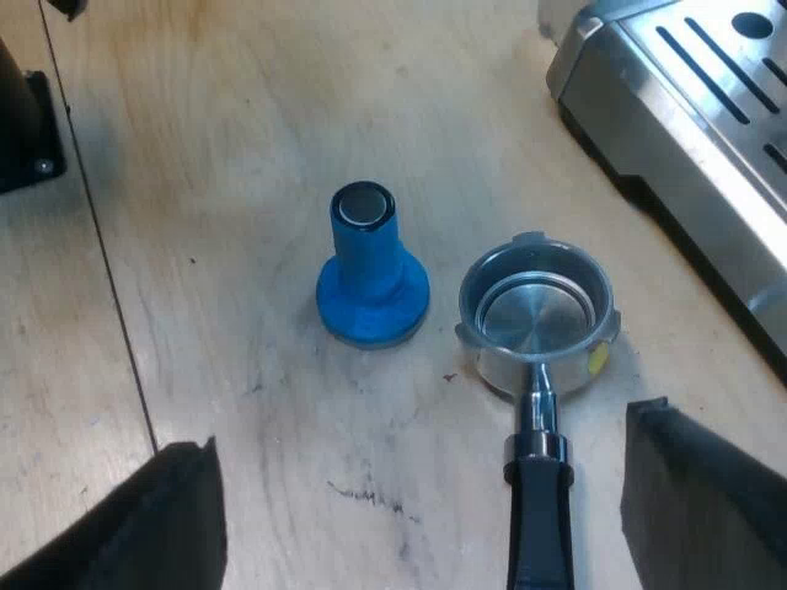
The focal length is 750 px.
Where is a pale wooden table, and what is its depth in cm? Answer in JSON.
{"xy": [246, 148], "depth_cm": 39.3}
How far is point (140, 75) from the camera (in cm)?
42.3
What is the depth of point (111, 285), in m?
0.351
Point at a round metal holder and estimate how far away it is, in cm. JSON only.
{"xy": [537, 314], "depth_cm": 31.2}
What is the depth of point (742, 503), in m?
0.080
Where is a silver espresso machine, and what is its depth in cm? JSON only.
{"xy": [689, 111], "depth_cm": 32.1}
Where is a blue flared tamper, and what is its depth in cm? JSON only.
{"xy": [369, 277], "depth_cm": 30.1}
